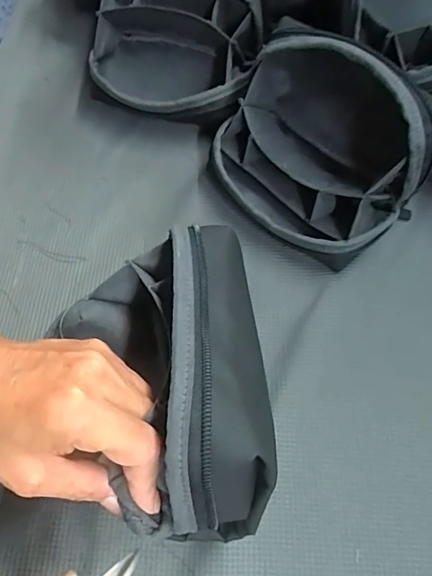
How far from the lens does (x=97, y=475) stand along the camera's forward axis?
21.0 centimetres

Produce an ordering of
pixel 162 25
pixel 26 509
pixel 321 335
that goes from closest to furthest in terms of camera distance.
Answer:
pixel 26 509 → pixel 321 335 → pixel 162 25

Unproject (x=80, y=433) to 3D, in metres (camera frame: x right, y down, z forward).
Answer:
(-0.056, 0.060, 0.179)

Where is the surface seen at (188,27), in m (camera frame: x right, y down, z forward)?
(-0.028, -0.259, 0.433)

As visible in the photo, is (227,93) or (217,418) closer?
(217,418)

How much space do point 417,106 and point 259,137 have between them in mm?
125

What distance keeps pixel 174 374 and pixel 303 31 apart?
27.5 centimetres

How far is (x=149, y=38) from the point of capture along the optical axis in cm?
46.2

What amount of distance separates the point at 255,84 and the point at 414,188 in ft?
0.498

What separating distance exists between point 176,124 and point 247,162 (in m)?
0.113

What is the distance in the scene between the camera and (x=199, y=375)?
0.626 ft

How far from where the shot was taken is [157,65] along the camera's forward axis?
1.557 ft

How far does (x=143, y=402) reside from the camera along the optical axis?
211mm

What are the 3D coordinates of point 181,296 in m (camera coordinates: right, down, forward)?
(-0.018, 0.004, 0.220)

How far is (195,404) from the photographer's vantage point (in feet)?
0.605

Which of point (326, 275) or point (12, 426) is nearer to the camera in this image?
point (12, 426)

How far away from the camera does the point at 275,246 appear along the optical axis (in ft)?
1.277

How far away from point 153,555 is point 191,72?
1.441 feet

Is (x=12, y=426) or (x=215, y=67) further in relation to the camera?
(x=215, y=67)

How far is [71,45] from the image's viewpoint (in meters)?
0.523

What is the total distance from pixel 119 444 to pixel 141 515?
0.048m

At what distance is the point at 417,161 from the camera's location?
30.7cm

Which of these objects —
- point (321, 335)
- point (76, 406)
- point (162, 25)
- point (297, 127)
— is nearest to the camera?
point (76, 406)
